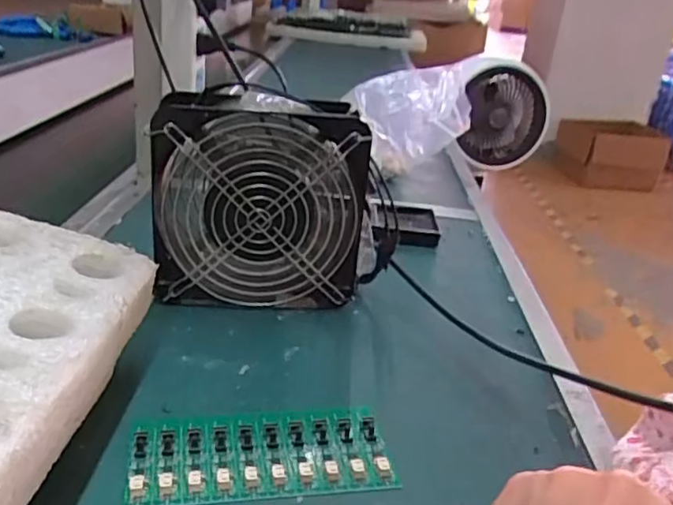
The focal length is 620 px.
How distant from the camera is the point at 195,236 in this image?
1.457 feet

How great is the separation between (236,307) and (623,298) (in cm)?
218.9

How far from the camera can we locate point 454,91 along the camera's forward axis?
75.1cm

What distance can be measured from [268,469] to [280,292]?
0.168m

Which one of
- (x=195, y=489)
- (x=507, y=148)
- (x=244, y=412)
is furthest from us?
(x=507, y=148)

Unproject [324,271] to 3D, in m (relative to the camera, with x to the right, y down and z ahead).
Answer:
(-0.009, 0.014, 0.463)

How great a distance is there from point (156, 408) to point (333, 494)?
0.374ft

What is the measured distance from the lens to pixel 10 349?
0.825 feet

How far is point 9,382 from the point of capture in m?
0.231

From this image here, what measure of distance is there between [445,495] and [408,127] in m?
0.512

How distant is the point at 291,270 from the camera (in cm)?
45.9

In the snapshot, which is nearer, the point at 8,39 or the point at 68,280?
the point at 68,280

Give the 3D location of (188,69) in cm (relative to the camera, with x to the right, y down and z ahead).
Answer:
(-15.7, -19.4, 65.3)

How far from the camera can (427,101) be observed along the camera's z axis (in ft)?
2.432

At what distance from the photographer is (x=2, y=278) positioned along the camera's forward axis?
0.977 feet

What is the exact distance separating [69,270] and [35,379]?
10.3 centimetres

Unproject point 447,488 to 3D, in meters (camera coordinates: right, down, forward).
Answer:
(0.058, 0.124, 0.329)

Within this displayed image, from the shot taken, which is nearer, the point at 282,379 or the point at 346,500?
the point at 346,500

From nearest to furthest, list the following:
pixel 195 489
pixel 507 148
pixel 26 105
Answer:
pixel 195 489
pixel 26 105
pixel 507 148

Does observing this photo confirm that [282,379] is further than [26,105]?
No

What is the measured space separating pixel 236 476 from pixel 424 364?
0.161 meters

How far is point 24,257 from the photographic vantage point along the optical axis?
323mm

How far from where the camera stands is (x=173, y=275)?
45.4 cm
